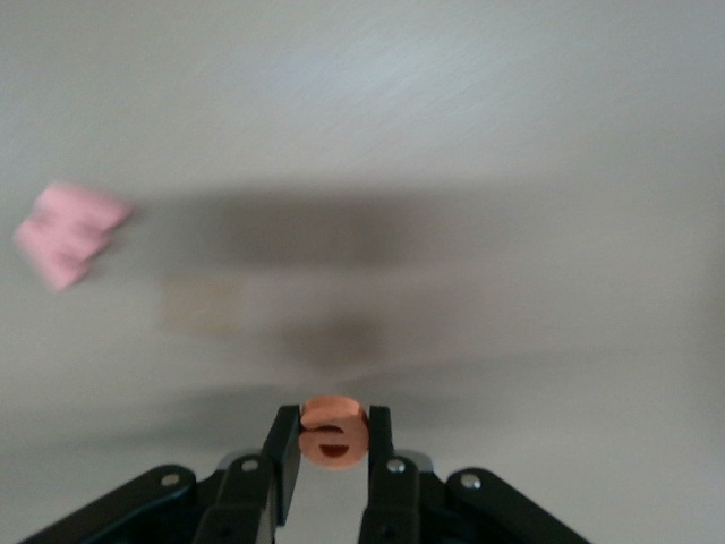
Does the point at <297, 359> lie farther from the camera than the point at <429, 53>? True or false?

True

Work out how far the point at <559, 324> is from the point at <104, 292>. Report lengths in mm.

Approx. 174 millimetres

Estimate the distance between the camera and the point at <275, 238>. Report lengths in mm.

Approx. 160 millimetres

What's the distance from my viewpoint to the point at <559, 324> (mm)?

Approx. 169 millimetres

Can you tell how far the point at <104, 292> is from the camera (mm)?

Approx. 164 millimetres

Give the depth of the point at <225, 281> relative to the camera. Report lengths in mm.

Approx. 163 millimetres

